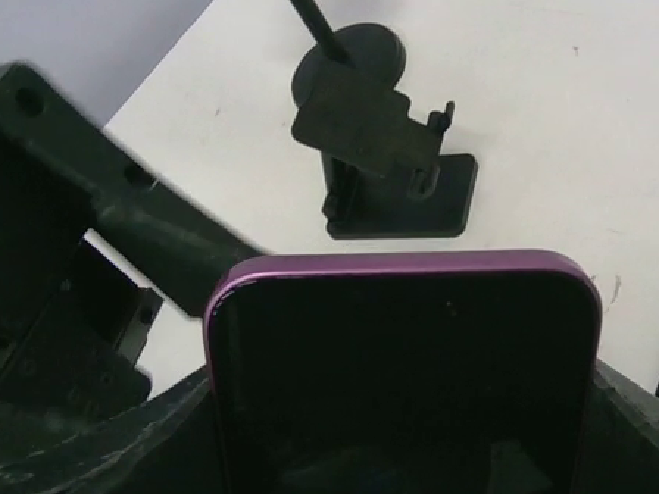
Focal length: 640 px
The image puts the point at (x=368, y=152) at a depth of 410 mm.
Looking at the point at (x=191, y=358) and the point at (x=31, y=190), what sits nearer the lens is the point at (x=31, y=190).
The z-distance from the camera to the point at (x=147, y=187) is 196 mm.
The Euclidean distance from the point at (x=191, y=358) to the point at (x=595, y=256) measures 316 mm.
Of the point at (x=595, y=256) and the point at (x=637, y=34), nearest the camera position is the point at (x=595, y=256).
